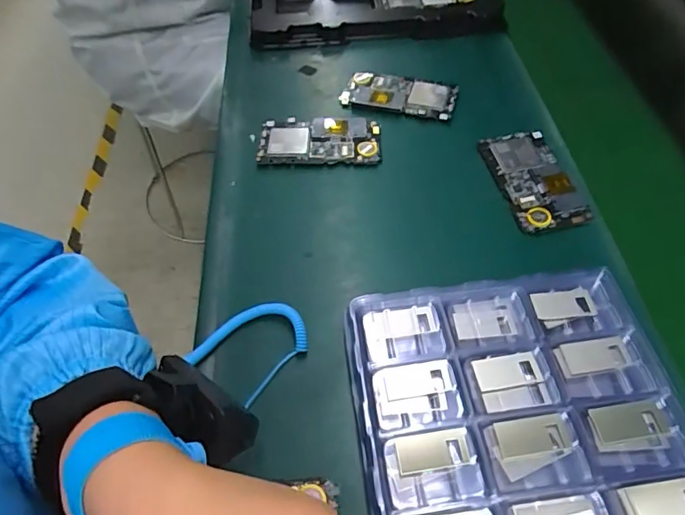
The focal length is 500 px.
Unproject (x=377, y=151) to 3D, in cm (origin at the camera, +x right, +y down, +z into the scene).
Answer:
(3.6, -10.9, 51.3)

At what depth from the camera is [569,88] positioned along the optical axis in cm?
77.1

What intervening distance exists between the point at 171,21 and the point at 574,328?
0.777 metres

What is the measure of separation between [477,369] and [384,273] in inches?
4.73

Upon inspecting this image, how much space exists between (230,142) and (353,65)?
201 mm

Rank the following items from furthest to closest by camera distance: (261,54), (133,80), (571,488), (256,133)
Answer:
(133,80)
(261,54)
(256,133)
(571,488)

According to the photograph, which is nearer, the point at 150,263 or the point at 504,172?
the point at 504,172

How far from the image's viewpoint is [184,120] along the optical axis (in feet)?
3.162

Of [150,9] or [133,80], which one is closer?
[150,9]

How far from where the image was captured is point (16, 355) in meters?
0.235

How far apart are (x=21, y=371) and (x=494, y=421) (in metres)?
0.267

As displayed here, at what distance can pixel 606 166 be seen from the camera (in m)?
0.818

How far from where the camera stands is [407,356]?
0.355 m

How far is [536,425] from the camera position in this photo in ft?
1.041

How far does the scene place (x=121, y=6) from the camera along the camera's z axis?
0.771m

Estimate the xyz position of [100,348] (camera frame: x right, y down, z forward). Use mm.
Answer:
(-125, 47, 258)

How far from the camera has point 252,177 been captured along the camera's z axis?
50.3 cm

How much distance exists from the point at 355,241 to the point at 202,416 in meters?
0.238

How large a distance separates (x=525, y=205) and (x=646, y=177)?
0.484m

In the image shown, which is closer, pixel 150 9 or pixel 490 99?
pixel 490 99

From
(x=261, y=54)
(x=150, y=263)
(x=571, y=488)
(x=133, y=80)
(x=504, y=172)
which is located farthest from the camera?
(x=150, y=263)

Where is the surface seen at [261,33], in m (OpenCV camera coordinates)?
(-0.104, -0.287, 0.641)

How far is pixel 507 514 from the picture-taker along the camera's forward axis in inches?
11.38
